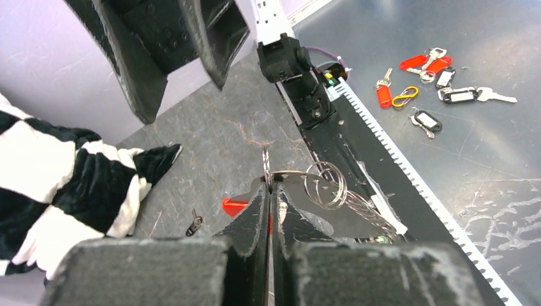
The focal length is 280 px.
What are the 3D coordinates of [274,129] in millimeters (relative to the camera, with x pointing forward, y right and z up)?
(604, -2, 54)

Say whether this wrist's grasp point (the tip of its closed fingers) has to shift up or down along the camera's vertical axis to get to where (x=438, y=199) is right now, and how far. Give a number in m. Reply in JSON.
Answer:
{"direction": "down", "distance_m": 0.047}

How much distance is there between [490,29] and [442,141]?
0.793 feet

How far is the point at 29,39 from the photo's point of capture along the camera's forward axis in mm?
648

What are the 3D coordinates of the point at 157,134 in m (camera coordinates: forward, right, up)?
(0.803, -0.341, 0.056)

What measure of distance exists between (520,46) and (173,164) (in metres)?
0.735

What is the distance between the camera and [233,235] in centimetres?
8.2

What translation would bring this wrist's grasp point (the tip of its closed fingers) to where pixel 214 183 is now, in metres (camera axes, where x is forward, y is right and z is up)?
(0.456, -0.131, -0.047)

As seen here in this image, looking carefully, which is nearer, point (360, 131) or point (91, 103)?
point (360, 131)

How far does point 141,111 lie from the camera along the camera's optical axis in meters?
0.155

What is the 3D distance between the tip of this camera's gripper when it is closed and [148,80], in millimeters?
111

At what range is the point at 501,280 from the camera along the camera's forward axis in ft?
1.047

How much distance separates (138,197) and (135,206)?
0.021 meters

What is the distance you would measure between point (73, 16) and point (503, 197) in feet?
2.976

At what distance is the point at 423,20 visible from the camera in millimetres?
559

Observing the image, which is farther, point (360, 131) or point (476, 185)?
point (360, 131)

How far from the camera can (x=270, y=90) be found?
67.1 centimetres

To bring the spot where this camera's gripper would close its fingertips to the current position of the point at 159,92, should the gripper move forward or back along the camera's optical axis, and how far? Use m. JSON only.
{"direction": "forward", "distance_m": 0.039}

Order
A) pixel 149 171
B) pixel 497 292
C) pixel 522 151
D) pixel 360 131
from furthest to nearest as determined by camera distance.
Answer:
pixel 149 171 → pixel 360 131 → pixel 522 151 → pixel 497 292

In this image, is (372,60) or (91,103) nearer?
(372,60)

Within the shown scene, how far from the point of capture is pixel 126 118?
2.854ft

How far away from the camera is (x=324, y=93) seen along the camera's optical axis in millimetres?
565

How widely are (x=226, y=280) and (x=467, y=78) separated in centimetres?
55.2

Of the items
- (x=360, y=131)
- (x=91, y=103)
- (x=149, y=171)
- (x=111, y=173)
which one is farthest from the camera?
(x=91, y=103)

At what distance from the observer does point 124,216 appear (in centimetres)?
60.1

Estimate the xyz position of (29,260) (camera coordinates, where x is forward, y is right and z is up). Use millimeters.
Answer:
(543, -488, -212)

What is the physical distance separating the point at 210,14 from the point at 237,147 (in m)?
0.461
